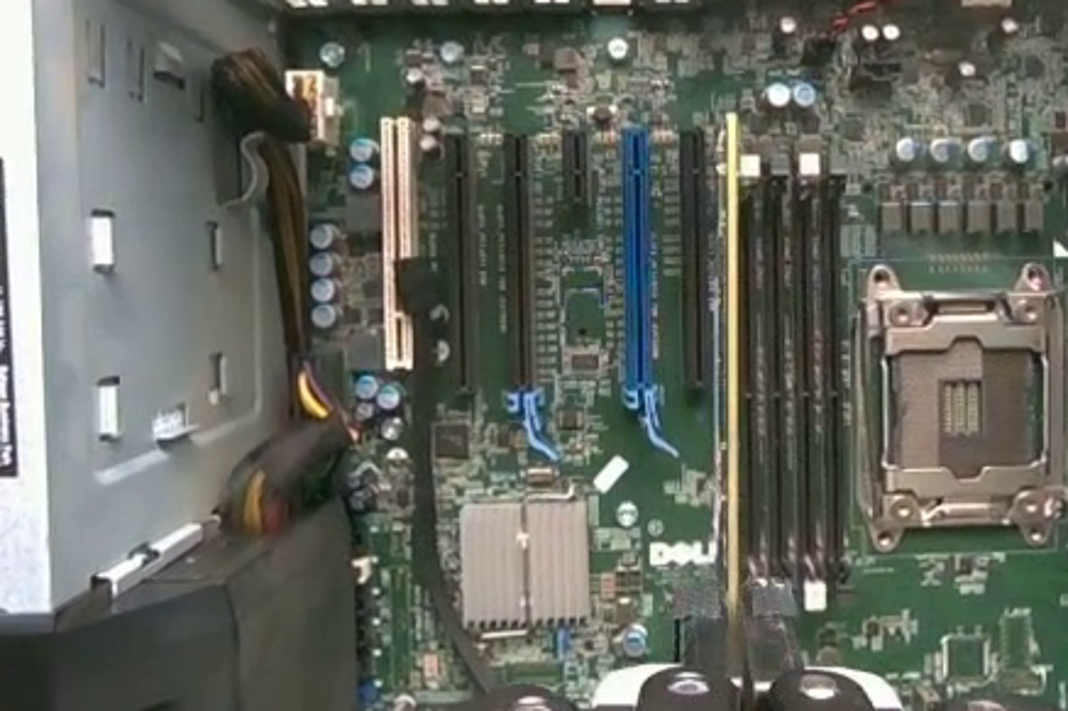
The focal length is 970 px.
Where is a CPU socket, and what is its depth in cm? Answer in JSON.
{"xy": [956, 379], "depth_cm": 34.5}
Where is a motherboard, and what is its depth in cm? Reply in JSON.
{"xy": [756, 252], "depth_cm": 34.2}
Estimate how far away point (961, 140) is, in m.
0.347
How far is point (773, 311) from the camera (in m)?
0.342
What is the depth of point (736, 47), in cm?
34.3
